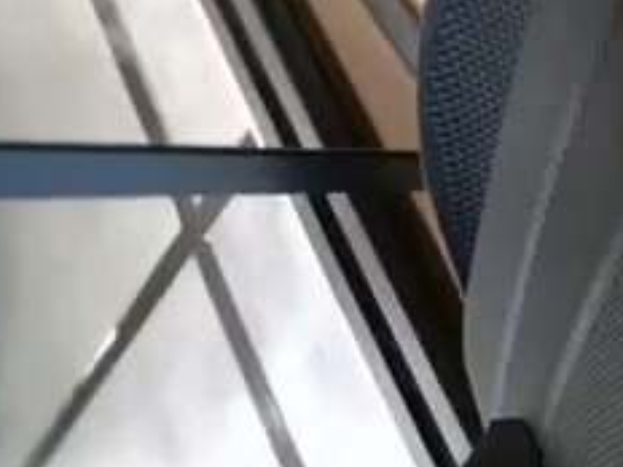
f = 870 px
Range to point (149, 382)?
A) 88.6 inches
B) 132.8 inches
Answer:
A)
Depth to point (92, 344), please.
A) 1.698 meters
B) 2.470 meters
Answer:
B)
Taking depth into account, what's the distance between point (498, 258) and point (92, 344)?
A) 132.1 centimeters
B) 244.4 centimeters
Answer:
B)
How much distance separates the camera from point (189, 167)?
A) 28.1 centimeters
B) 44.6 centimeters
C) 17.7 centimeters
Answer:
C)
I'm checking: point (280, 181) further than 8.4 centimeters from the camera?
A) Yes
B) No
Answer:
A)
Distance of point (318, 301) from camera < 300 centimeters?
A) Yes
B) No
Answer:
A)
